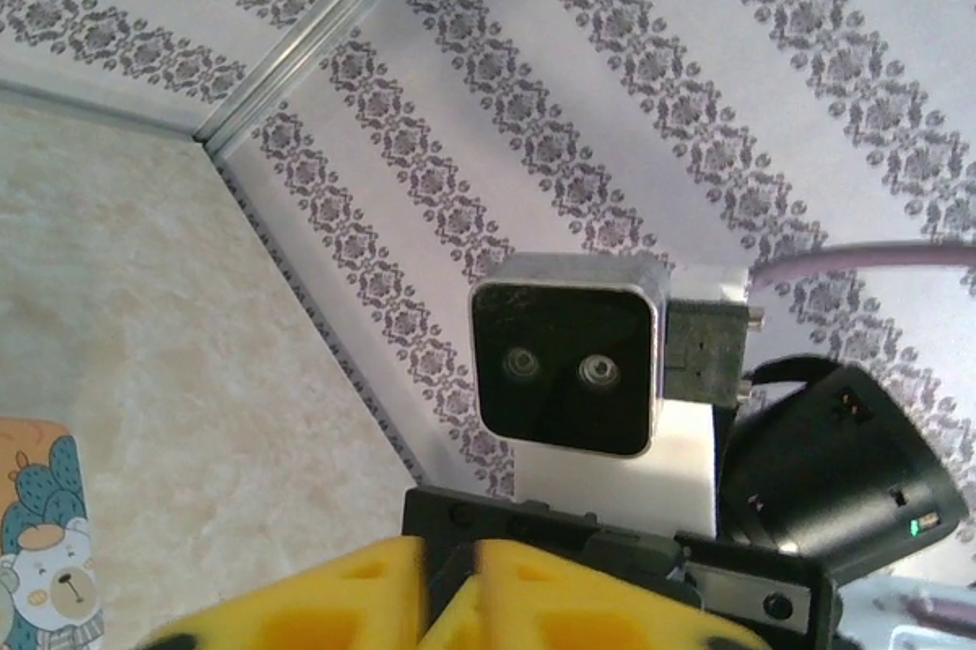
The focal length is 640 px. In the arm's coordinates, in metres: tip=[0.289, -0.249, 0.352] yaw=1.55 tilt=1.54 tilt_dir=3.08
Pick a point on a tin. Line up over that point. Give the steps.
Tin: at (0, 576)
Spot straight below the gripper: below the picture
Gap right in the picture ≈ -0.012 m
Gap up in the picture ≈ 0.134 m
Picture right, in the arm's axes = (cos(yaw), sin(yaw)) = (cos(1.55), sin(1.55)) = (0.021, 1.000)
Picture up, in the arm's axes = (-sin(yaw), cos(yaw)) = (-1.000, 0.021)
Move = gap right × picture right + gap up × picture up = -0.012 × (0.021, 1.000) + 0.134 × (-1.000, 0.021) = (-0.134, -0.009) m
New position = tip + move = (0.289, -0.249) + (-0.134, -0.009) = (0.155, -0.258) m
Length of the move = √((-0.134)² + (-0.009)²) = 0.134 m
Lined up before the move (within 0.02 m)? 0.134 ≥ 0.02, so no
